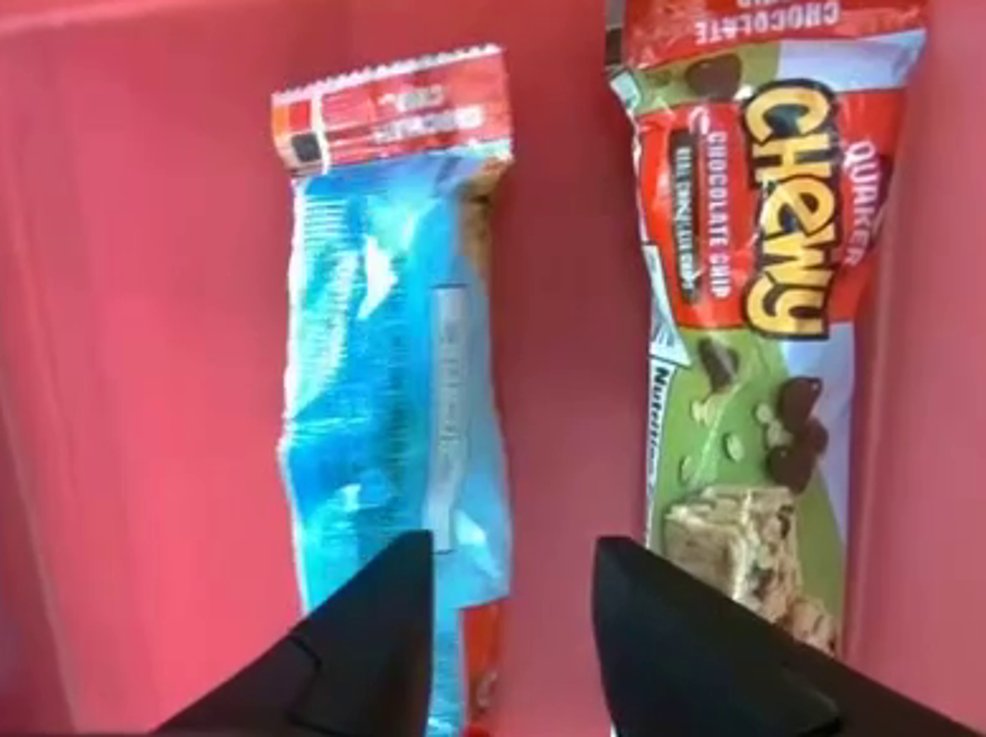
Query: To swap the places of the green chocolate-chip bar located at (754, 353) and the blue-wrapped bar located at (391, 403), which way in the image must the green chocolate-chip bar located at (754, 353) move, right or left?
Result: left
Query: Cutting a strip off one side of this photo to lose the green chocolate-chip bar located at (754, 353) but keep the blue-wrapped bar located at (391, 403), which side should I cut, left or right?
Result: right
